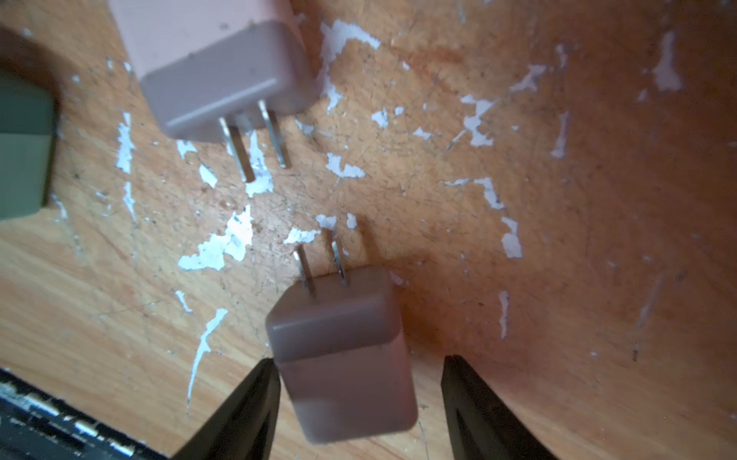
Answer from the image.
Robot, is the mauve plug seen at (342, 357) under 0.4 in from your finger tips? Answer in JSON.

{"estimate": false}

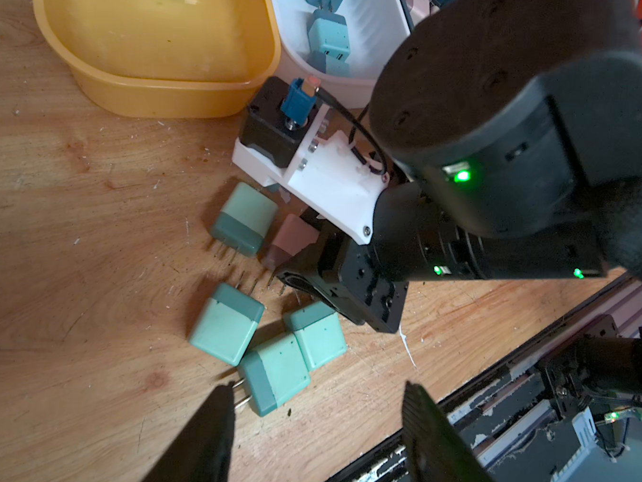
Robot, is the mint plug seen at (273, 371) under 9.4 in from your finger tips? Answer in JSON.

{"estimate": true}

